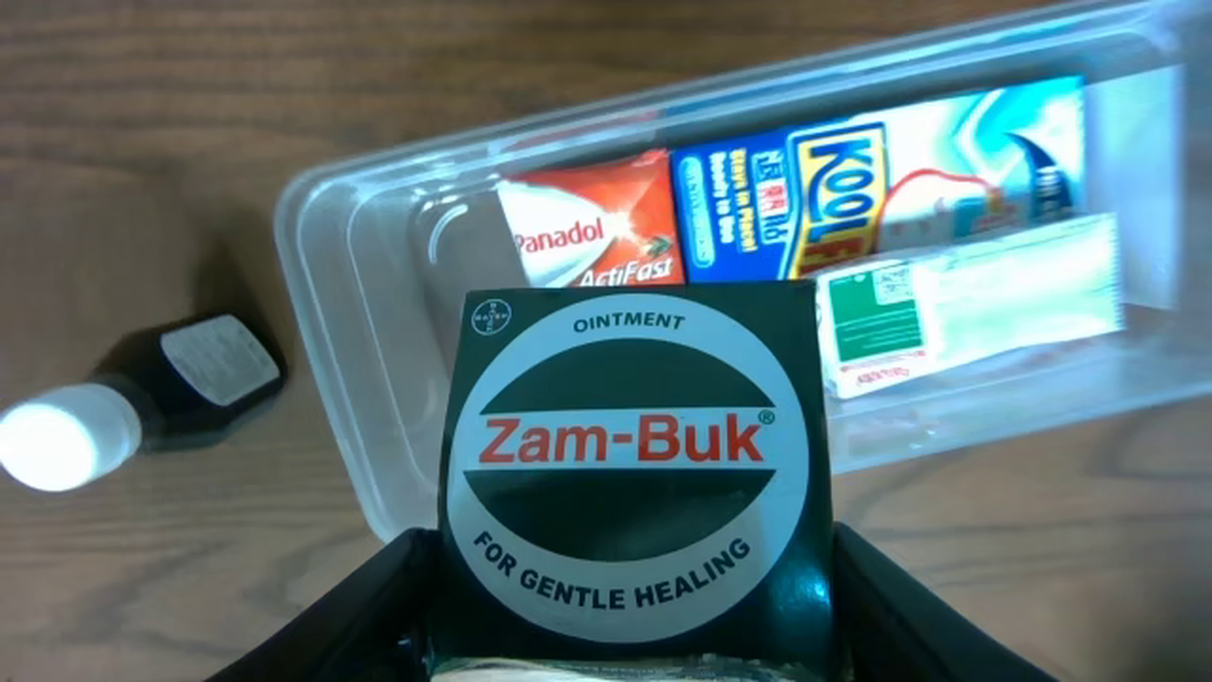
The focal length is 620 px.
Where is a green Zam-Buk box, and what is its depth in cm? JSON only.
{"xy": [637, 521], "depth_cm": 8.3}
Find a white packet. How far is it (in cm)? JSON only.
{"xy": [928, 309], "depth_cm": 24.0}
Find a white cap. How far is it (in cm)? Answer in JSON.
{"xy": [69, 432], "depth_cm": 18.2}
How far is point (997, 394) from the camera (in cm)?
24.4
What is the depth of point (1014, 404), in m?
0.24
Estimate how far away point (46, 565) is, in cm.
31.1
